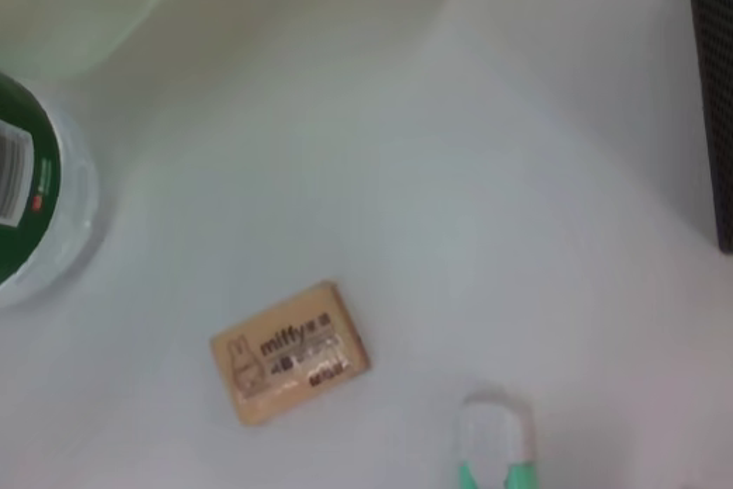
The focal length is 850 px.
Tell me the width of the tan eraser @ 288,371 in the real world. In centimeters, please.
Maybe 2.2 cm.
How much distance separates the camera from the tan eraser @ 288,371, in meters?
About 0.192 m.
